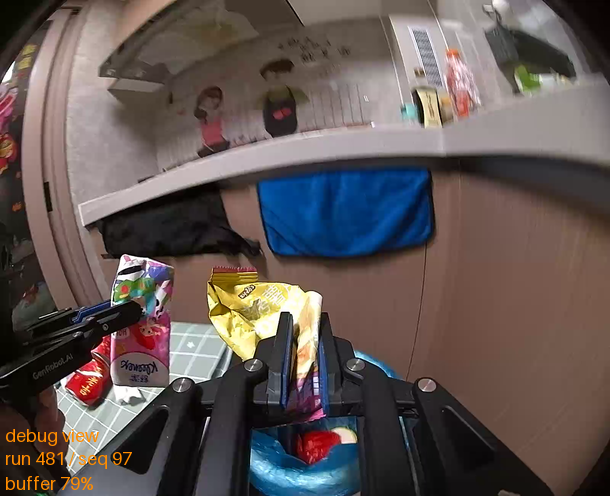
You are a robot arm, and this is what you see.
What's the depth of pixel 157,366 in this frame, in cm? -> around 15.9 centimetres
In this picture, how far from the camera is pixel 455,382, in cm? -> around 32.6 centimetres
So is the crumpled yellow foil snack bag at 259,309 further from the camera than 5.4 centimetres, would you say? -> yes
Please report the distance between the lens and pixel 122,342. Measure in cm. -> around 13.7 centimetres
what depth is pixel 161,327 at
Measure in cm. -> around 16.4 centimetres
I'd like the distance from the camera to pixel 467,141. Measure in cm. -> around 22.8 centimetres
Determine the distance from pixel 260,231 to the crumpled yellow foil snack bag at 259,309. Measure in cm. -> around 39.2 centimetres
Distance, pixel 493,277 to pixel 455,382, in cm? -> around 23.2 centimetres
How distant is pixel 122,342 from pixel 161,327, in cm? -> around 3.9 centimetres
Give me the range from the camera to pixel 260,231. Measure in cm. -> around 51.0 centimetres
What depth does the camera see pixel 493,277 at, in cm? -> around 23.0 centimetres
